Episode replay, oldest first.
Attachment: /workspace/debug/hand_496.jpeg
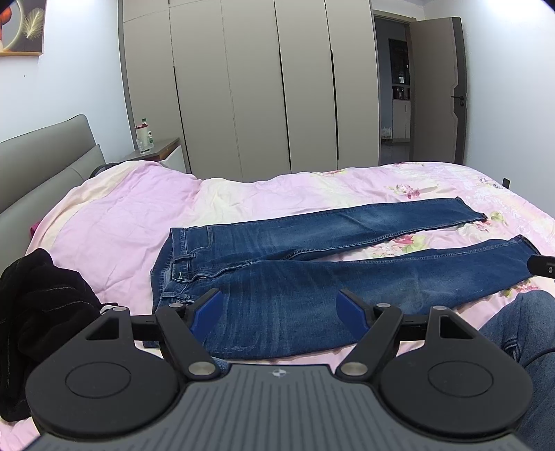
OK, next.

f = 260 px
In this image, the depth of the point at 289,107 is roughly 188.8 centimeters.
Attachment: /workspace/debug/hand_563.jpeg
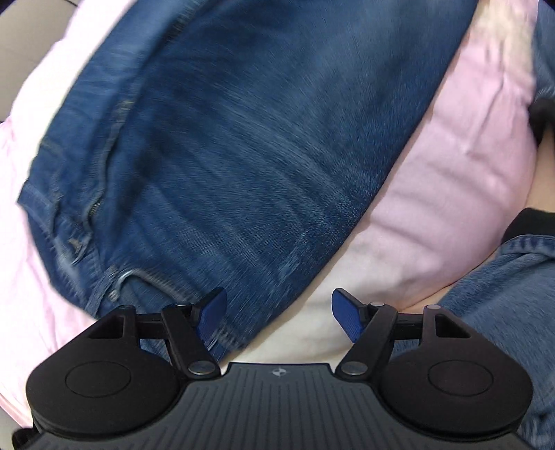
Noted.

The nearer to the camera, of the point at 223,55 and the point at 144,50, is the point at 223,55.
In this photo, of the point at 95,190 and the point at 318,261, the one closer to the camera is the point at 318,261.
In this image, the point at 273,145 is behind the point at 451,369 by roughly 12.6 centimeters.
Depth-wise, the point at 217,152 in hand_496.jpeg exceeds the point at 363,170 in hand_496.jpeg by 95.4 centimeters.
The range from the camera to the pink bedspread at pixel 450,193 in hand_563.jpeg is 15.1 centimeters.
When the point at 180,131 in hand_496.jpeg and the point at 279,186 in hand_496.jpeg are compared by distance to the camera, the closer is the point at 279,186 in hand_496.jpeg.
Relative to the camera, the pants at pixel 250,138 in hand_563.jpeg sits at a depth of 18.1 centimeters.
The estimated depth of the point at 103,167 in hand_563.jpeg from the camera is 20.4 centimeters.
